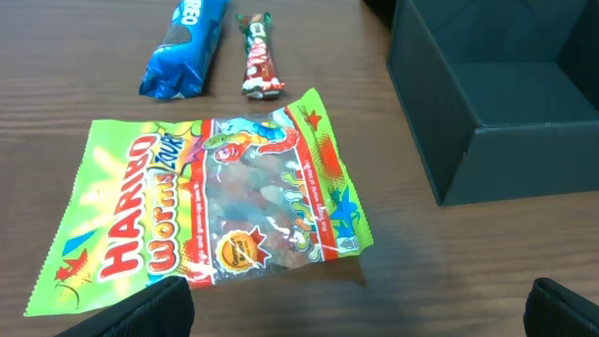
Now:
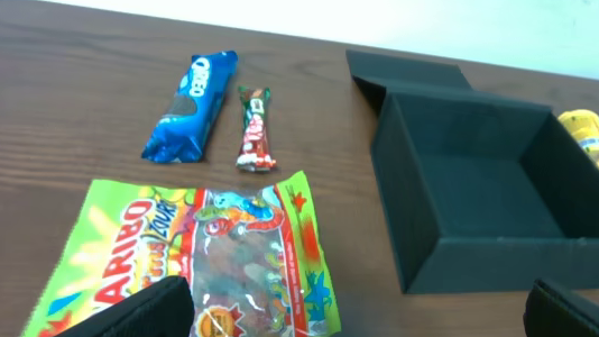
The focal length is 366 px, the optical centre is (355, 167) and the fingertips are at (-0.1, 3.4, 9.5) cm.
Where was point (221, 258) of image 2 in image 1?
[235, 183]
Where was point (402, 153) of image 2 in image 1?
[422, 51]
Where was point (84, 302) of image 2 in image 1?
[99, 240]
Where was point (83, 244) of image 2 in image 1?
[91, 184]
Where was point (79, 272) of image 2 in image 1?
[90, 211]
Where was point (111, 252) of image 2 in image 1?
[120, 189]
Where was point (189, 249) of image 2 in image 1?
[200, 178]
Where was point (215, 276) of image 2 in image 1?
[231, 202]
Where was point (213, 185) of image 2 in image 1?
[220, 116]
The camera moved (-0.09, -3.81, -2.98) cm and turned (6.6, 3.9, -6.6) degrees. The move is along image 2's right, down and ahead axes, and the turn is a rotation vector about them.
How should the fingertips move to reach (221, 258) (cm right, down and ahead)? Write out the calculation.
In image 1: (235, 183)
Lens distortion: small
With the camera's turn undone = (235, 183) rotated by (-6.6, -3.9, 6.6) degrees = (202, 211)
Disparity in y = 211 − 258 = -47 px
Pixels from centre = 211 − 167 = 44 px
Depth = (focal length × move down − pixels from centre × move ahead) / disparity = (366 × (-3.81) − 44 × (-2.98)) / (-47) = (-1394.46 − (-131.12)) / (-47) = -1263.34 / (-47) = 26.9 cm
Right of the camera = (x − centre x) × depth / focal length = (221 − 355) × 26.9 / 366 = -9.8 cm
Down from the camera = (y − centre y) × depth / focal length = (258 − 167) × 26.9 / 366 = 6.7 cm
From the fingertips = (right, down, depth) − fingertips = (-9.8, 6.7, 26.9) − (-0.1, 3.4, 9.5) = (-9.7, 3.3, 17.4) cm
If I closed now, would that point be between the fingertips? no
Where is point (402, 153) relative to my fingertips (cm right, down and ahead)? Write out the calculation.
In image 1: (422, 51)
Lens distortion: small
With the camera's turn undone = (422, 51) rotated by (-6.6, -3.9, 6.6) degrees = (405, 104)
Disparity in y = 104 − 153 = -49 px
Pixels from centre = 104 − 167 = -63 px
Depth = (focal length × move down − pixels from centre × move ahead) / disparity = (366 × (-3.81) − (-63) × (-2.98)) / (-49) = (-1394.46 − 187.74) / (-49) = -1582.2 / (-49) = 32.3 cm
Right of the camera = (x − centre x) × depth / focal length = (402 − 355) × 32.3 / 366 = 4.1 cm
Down from the camera = (y − centre y) × depth / focal length = (153 − 167) × 32.3 / 366 = -1.2 cm
From the fingertips = (right, down, depth) − fingertips = (4.1, -1.2, 32.3) − (-0.1, 3.4, 9.5) = (4.2, -4.6, 22.8) cm
If I closed now, would that point be between the fingertips? no
